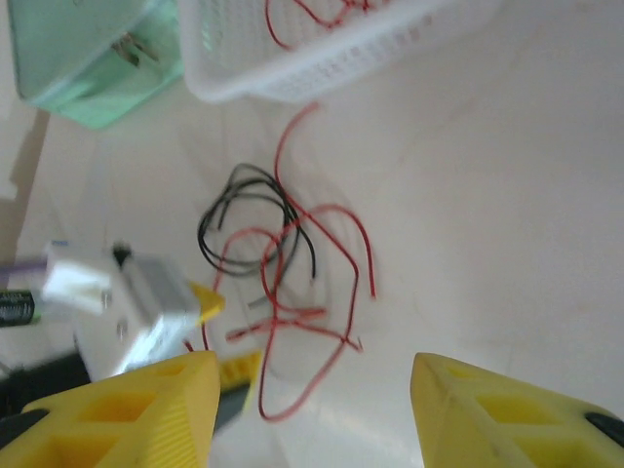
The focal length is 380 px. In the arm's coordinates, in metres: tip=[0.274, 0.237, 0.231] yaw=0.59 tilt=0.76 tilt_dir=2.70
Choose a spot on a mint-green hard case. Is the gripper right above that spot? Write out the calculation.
Mint-green hard case: at (88, 58)
Where the gripper would land: (443, 322)
Error right in the image: about -0.321 m
Error up in the image: about 0.259 m
Image right, in the arm's axes = (cos(yaw), sin(yaw)) = (cos(0.59), sin(0.59)) = (0.831, 0.556)
Image up, in the arm's axes = (-sin(yaw), cos(yaw)) = (-0.556, 0.831)
Move = error right * image right + error up * image up = -0.321 * (0.831, 0.556) + 0.259 * (-0.556, 0.831) = (-0.411, 0.037) m
Target = tip + move = (0.274, 0.237) + (-0.411, 0.037) = (-0.137, 0.274) m
Distance to move = sqrt((-0.411)^2 + 0.037^2) = 0.413 m
Lined up (within 0.02 m)? 0.413 >= 0.02, so no
